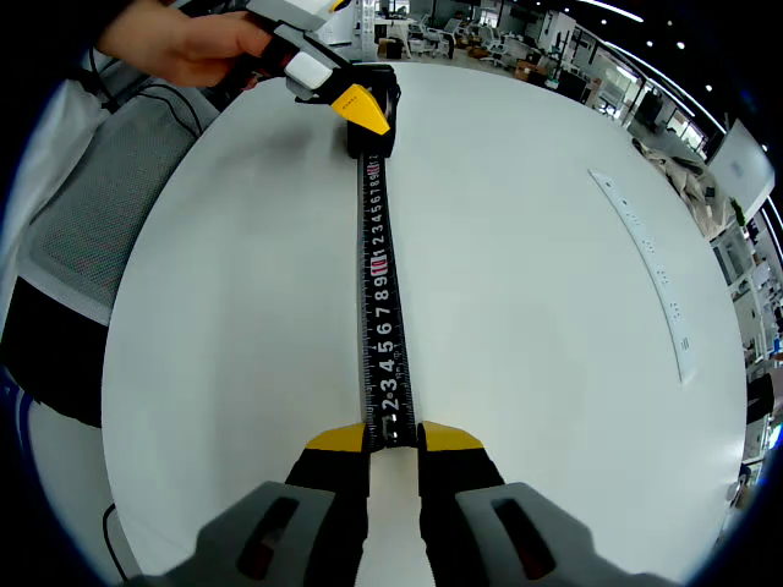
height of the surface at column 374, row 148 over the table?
It's 1.5 centimeters up.
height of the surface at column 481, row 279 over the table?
Its height is 0.0 centimeters.
